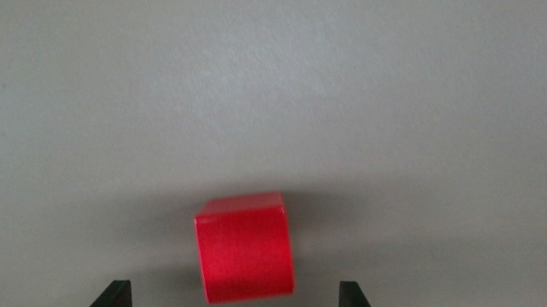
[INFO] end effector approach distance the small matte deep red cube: 2.1 cm
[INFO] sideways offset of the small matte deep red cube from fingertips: right: 0.2 cm
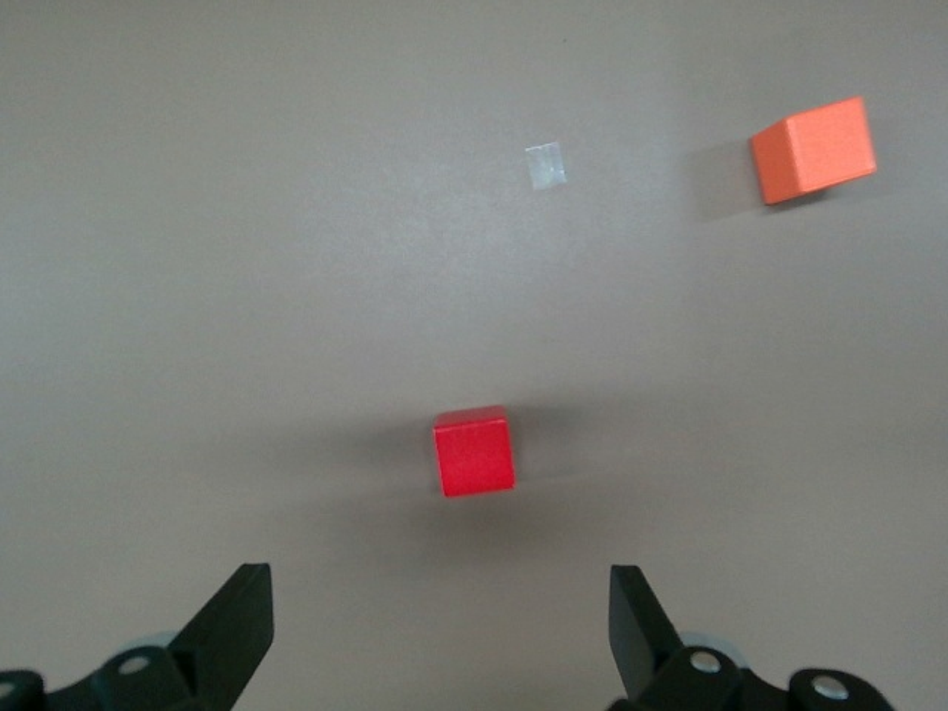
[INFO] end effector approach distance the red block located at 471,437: 20.9 cm
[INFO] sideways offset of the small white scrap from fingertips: right: 5.6 cm
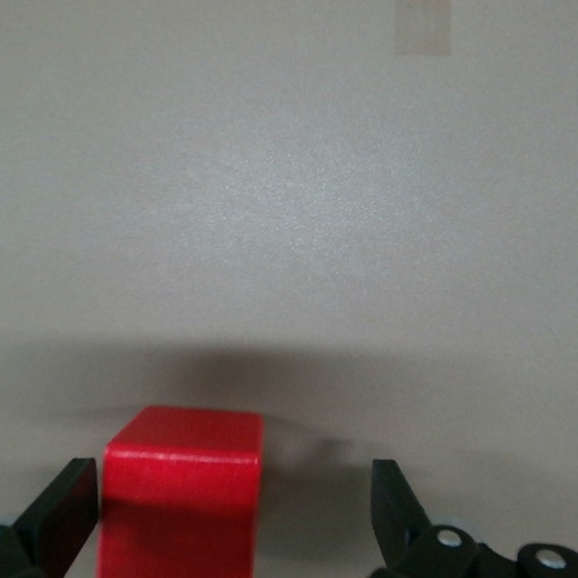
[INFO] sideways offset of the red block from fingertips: left: 1.5 cm
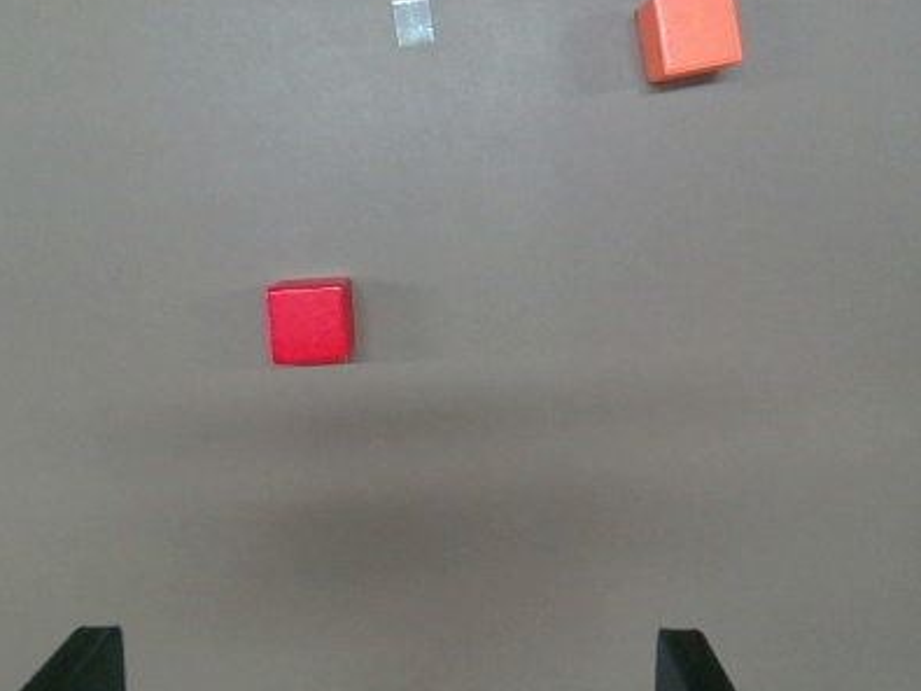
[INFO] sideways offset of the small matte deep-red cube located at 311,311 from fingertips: left: 7.7 cm
